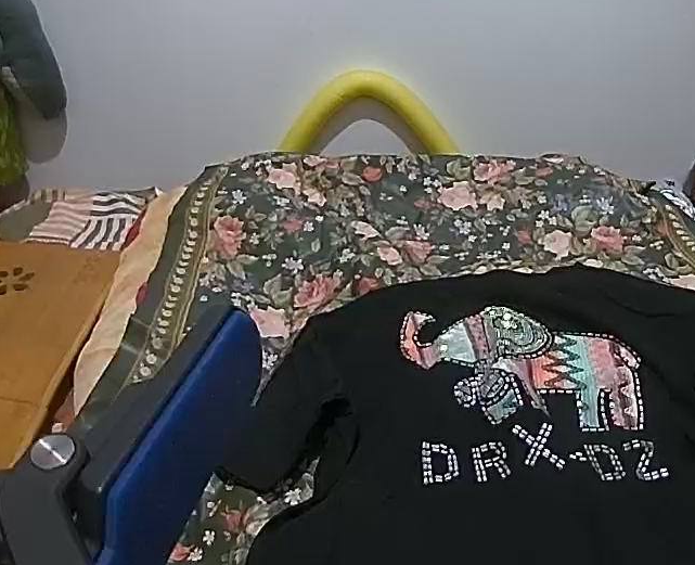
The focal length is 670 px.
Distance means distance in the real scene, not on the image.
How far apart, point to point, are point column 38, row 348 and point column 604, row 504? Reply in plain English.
The Euclidean distance from point column 38, row 348 to point column 604, row 504 measures 64.2 cm.
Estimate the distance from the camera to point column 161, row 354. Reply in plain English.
The estimated depth of point column 161, row 354 from the camera is 68.7 cm.
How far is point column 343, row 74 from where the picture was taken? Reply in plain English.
Measured from the camera, point column 343, row 74 is 165.3 cm away.
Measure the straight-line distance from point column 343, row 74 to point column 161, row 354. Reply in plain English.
From point column 343, row 74 to point column 161, row 354 it is 115.5 cm.
